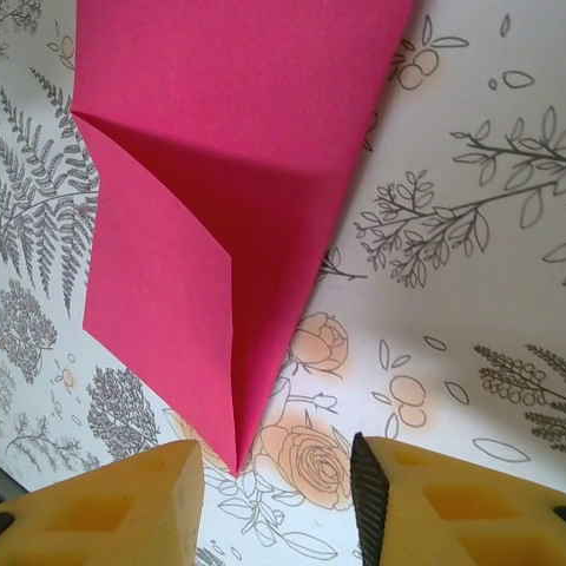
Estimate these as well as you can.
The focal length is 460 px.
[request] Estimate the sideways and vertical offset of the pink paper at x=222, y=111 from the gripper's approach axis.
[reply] left: 1.4 cm, up: 6.2 cm
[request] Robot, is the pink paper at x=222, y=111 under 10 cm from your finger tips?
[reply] yes
